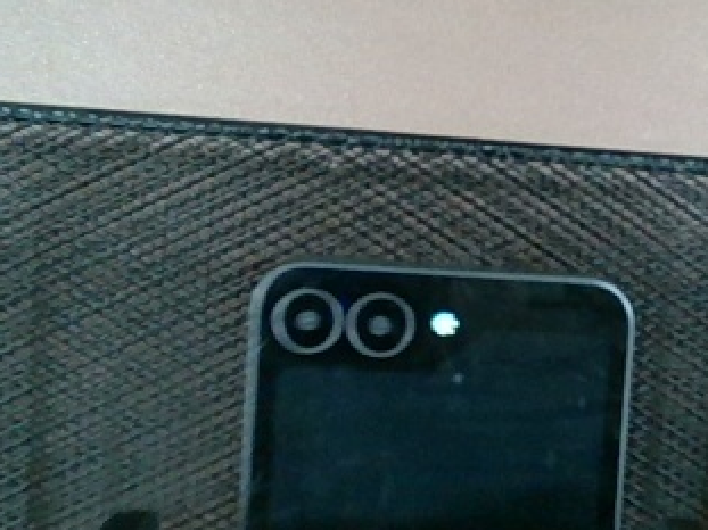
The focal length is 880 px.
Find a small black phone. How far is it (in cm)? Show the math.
Location: (431, 485)
Edge pixels: (245, 479), (618, 499)
Size in pixels = √((618 - 245)² + (499 - 479)²) = 374 px
Physical size ≈ 7.1 cm
Depth = focal length × physical size / size in pixels = 880 × 7.1 / 374 = 16.7 cm
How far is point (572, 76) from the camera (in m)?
0.247
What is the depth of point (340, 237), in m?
0.243
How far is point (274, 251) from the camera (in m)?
0.241
